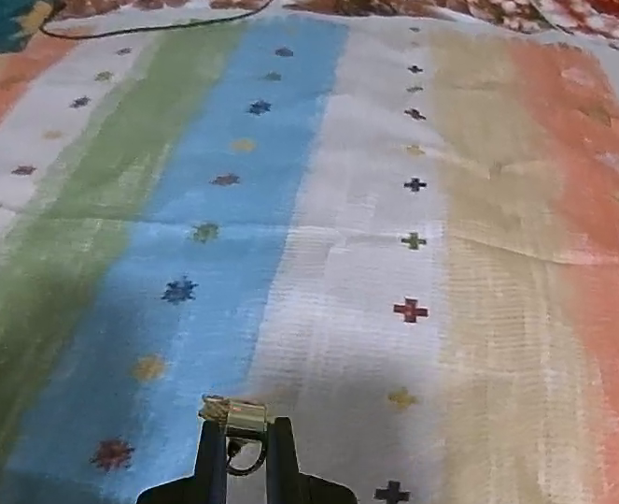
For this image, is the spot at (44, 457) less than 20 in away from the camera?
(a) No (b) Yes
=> b
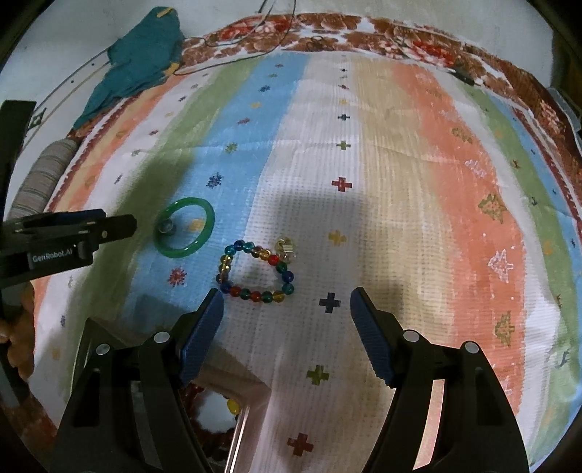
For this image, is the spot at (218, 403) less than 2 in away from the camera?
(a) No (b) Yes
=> a
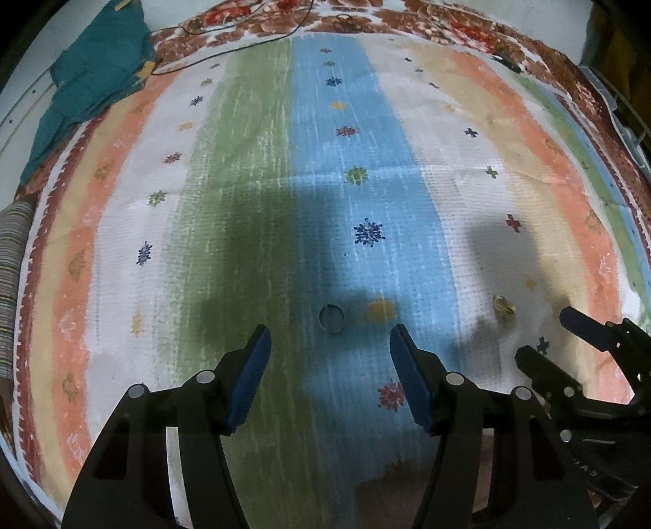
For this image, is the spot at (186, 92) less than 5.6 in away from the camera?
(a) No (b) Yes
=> a
